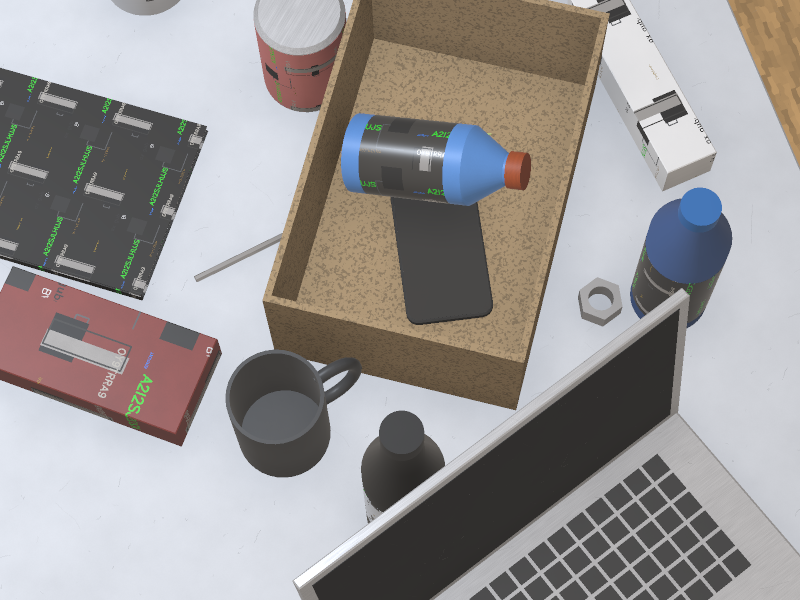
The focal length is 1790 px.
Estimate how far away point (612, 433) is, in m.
1.34
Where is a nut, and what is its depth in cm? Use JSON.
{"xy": [600, 289], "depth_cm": 145.0}
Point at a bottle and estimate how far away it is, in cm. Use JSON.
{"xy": [427, 160], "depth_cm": 141.0}
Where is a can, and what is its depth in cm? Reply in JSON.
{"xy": [298, 48], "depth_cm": 141.8}
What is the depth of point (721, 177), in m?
1.49
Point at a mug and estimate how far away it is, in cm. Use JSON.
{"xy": [284, 409], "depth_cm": 142.4}
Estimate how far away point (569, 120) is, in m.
1.51
